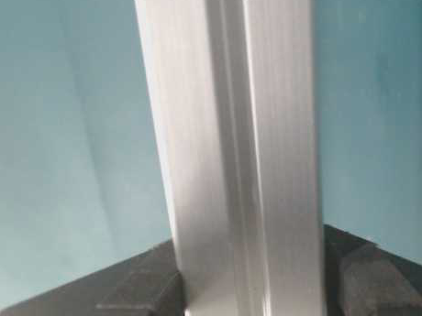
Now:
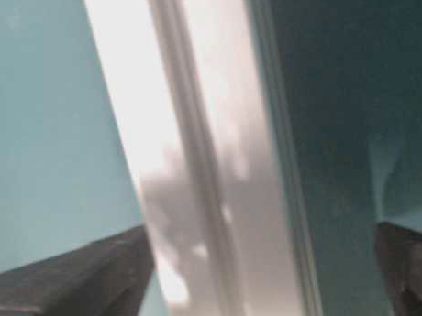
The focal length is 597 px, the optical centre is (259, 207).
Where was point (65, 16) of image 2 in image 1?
out of view
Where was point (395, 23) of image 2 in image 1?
out of view
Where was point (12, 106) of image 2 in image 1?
out of view
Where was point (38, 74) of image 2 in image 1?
out of view
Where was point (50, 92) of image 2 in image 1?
out of view
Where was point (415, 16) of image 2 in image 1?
out of view
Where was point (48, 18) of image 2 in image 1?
out of view
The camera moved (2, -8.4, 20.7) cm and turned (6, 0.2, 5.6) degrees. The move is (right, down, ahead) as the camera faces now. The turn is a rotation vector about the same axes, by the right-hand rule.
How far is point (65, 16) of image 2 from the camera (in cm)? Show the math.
In image 1: out of view, so can't triangulate
Estimated depth ≈ 15.6 cm
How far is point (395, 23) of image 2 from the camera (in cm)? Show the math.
In image 1: out of view, so can't triangulate
Estimated depth ≈ 15.1 cm
